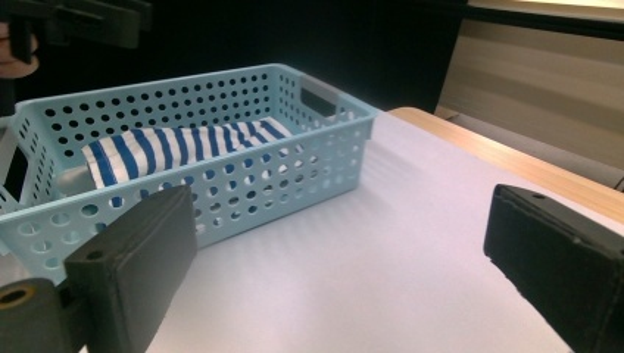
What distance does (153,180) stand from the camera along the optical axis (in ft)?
0.661

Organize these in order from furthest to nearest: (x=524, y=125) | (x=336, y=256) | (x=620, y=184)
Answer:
1. (x=524, y=125)
2. (x=620, y=184)
3. (x=336, y=256)

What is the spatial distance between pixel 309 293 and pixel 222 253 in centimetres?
8.0

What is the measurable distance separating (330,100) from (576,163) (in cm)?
129.4

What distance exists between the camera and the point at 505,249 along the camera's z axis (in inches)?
3.37

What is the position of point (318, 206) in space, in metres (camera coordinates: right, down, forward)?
(0.007, 0.030, 0.309)

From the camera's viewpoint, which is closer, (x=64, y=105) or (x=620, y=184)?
(x=64, y=105)

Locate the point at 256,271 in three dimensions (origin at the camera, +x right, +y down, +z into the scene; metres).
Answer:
(-0.042, 0.074, 0.246)

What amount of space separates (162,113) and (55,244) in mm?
225

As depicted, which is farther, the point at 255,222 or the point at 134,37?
the point at 255,222

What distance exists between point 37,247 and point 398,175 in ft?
1.018

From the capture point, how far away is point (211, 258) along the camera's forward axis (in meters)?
0.257

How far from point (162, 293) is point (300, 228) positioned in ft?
0.701

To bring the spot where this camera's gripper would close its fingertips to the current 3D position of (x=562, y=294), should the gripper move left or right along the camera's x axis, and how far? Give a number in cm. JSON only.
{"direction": "right", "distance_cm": 4.5}

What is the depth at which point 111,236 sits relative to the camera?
0.064 m

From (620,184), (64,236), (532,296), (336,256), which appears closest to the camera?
(532,296)

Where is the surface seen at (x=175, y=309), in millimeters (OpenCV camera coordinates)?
(-94, 93, 220)

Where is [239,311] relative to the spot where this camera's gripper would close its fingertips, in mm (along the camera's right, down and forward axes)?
(-59, 86, 107)

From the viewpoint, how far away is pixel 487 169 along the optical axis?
363mm

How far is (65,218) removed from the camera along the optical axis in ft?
0.643

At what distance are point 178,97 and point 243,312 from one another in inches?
10.89

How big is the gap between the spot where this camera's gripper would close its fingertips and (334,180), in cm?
19.3

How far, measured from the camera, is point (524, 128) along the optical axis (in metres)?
1.302

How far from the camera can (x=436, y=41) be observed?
1140 millimetres

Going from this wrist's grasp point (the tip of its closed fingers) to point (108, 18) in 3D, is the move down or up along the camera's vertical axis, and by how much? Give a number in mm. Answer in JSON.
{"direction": "up", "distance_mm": 105}

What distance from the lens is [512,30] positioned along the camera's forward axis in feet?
4.016
